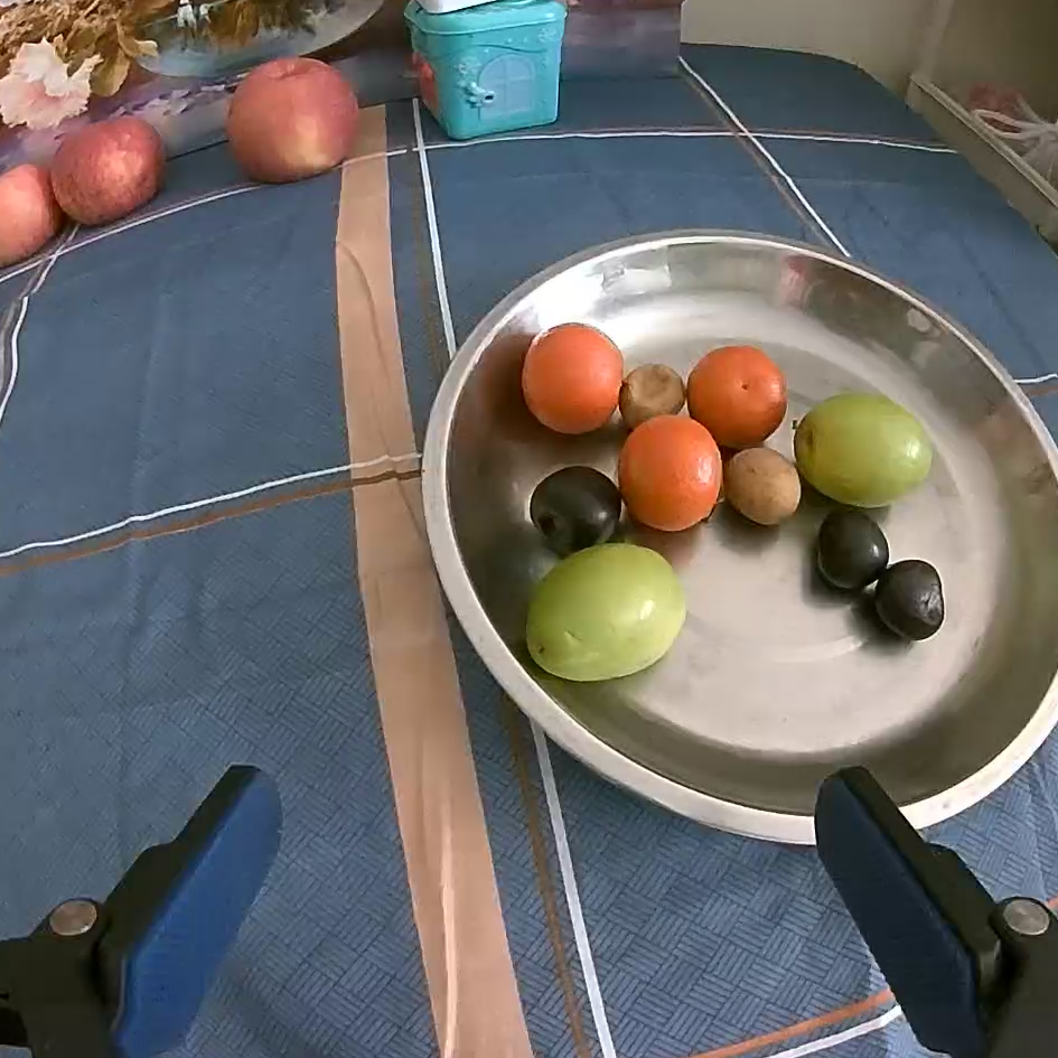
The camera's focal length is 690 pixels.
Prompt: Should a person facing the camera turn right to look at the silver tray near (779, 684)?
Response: no

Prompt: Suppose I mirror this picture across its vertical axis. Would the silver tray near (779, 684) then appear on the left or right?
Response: left

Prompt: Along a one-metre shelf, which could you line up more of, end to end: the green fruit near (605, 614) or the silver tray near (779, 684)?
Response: the green fruit

